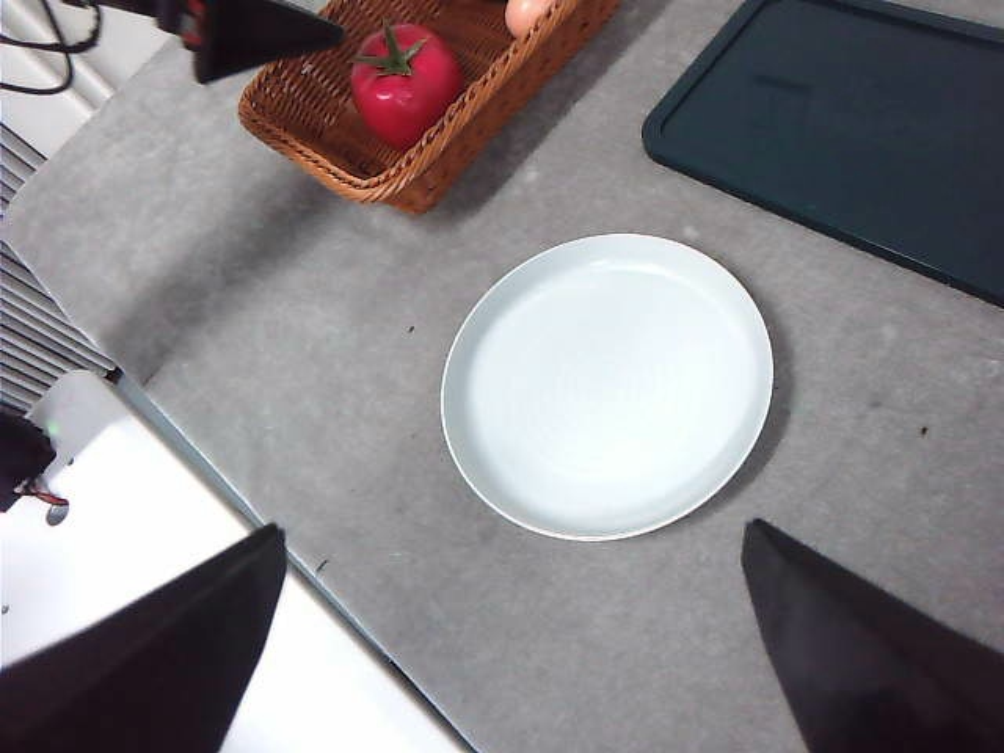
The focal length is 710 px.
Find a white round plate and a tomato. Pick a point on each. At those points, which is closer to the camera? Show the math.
White round plate: pixel (607, 377), depth ~ 40.4 cm
Tomato: pixel (405, 71), depth ~ 46.5 cm
Compare the depths: 40.4 < 46.5
Answer: white round plate
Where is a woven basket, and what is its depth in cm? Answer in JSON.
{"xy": [298, 109], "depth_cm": 56.7}
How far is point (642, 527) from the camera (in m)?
0.353
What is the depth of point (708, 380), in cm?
38.3
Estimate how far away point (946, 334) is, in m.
0.357
